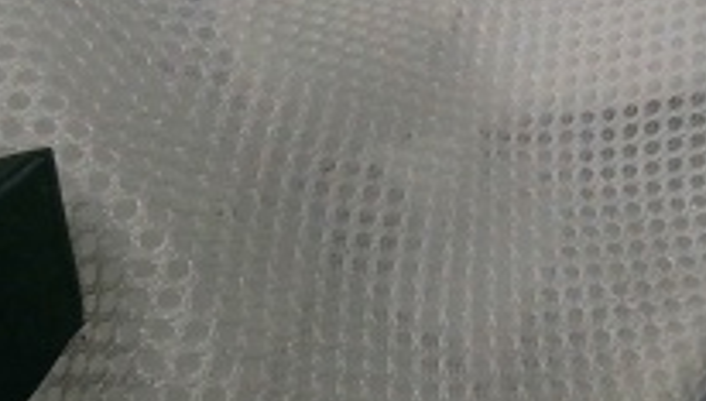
Estimate how far from the lens pixel (x=392, y=317) is. Use inches. ~5.0 in
Can you tell how far pixel (x=652, y=313) is from the camera in inches? ~5.1 in
Estimate how far from the lens pixel (x=159, y=46) is. Use inches. ~5.2 in
Pixel (x=615, y=114) further away than pixel (x=354, y=334)? (Y/N) Y
Pixel (x=474, y=70) — depth in inches? ~6.0 in
need distance pixel (x=392, y=317) to pixel (x=652, y=313)
Use inches. ~1.8 in
Could you estimate how far pixel (x=676, y=125) is from the camera in inches? ~5.7 in
